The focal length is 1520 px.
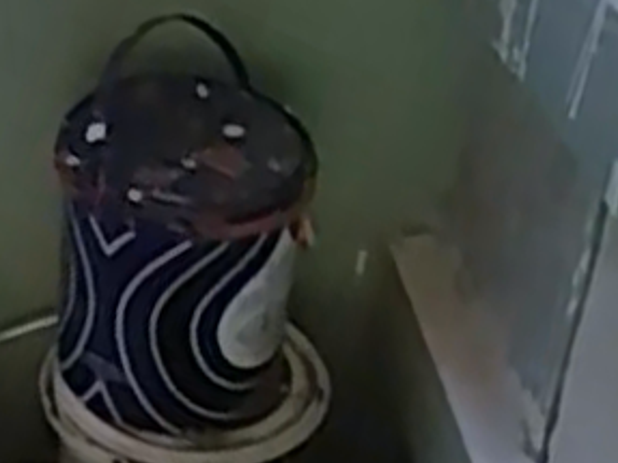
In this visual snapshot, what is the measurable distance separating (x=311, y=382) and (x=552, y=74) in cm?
34.1

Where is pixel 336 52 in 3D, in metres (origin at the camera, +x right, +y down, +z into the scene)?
(0.020, -0.128, 1.093)

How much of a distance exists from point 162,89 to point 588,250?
287 millimetres

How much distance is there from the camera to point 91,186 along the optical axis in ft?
2.772

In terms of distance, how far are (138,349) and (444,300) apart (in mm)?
244

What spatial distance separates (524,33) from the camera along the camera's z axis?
76.7 cm

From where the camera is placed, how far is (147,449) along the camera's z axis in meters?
0.930

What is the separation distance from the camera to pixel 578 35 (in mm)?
701

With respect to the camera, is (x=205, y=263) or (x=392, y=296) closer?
(x=205, y=263)

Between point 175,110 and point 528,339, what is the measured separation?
250mm

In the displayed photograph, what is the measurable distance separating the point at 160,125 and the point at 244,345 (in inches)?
5.56

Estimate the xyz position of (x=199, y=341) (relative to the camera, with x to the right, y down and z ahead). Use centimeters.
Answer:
(-6.4, 6.4, 88.4)

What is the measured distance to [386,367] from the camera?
1.008 meters

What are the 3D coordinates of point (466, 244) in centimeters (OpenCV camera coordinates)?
(10.2, 0.8, 100.8)

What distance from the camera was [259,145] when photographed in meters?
0.905

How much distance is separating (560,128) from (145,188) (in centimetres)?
25.2

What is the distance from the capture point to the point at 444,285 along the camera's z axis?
41.06 inches

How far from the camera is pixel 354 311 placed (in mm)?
1053

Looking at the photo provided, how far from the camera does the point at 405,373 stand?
982mm
